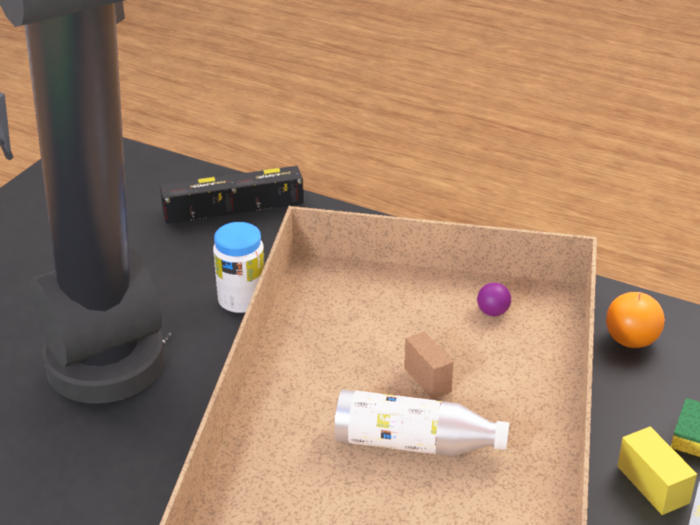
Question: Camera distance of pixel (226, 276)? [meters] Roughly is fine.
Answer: 1.5

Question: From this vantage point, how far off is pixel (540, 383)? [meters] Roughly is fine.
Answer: 1.4

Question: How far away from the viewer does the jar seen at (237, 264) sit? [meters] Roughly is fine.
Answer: 1.5

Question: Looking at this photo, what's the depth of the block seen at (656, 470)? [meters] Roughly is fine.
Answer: 1.2

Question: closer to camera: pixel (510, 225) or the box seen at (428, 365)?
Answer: box seen at (428, 365)

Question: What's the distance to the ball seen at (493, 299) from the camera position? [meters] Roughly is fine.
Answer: 1.5

